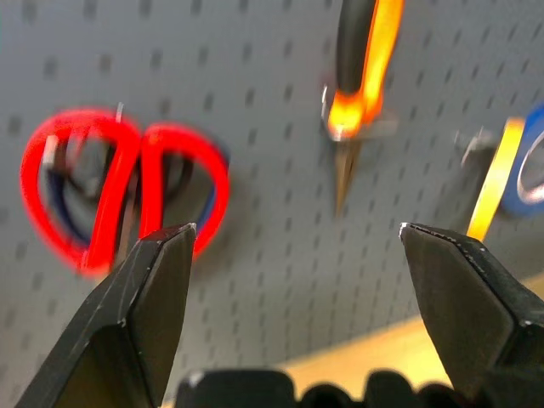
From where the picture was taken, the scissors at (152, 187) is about 6.0 inches away.
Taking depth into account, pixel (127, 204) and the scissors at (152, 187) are 0.7 inches apart.
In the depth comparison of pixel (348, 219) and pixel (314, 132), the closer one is pixel (314, 132).
